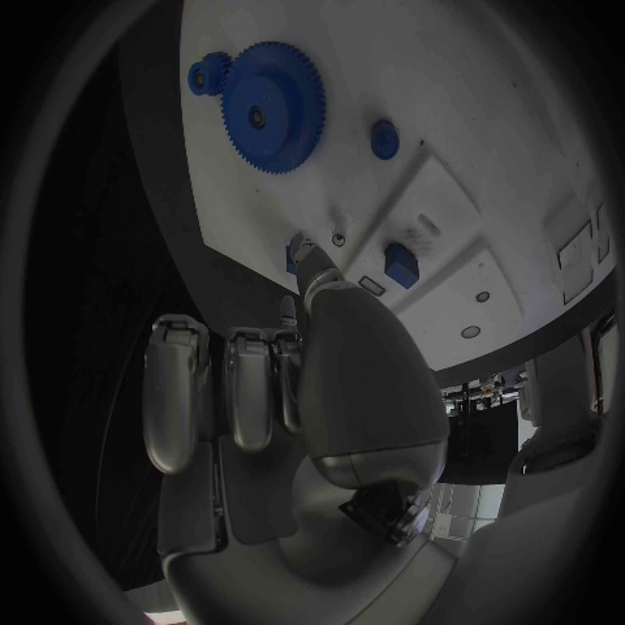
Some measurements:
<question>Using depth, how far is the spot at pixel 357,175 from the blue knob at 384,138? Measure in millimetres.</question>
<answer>Looks like 31 millimetres.</answer>
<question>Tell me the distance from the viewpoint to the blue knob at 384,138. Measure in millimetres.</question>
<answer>It's 64 millimetres away.</answer>
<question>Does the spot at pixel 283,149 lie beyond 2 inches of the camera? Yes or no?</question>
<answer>Yes</answer>
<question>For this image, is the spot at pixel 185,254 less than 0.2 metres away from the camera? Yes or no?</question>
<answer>No</answer>
